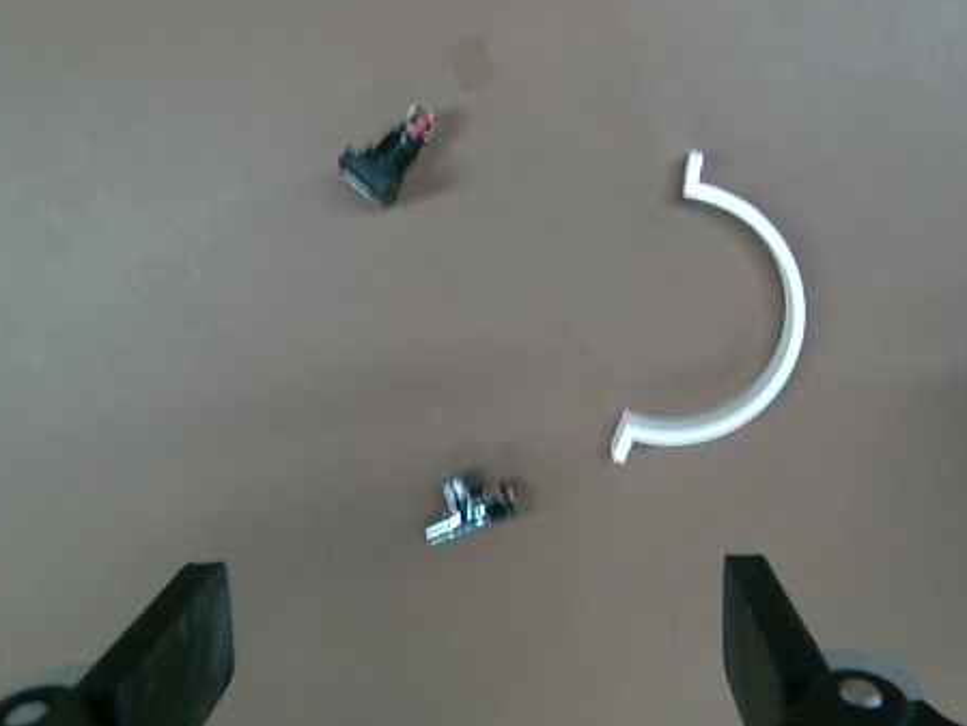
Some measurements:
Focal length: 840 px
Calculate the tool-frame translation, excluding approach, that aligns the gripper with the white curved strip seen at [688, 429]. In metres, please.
0.105 metres right; 0.074 metres down

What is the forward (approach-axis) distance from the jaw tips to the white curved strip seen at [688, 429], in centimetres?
35.1 centimetres

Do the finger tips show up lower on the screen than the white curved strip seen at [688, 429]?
yes

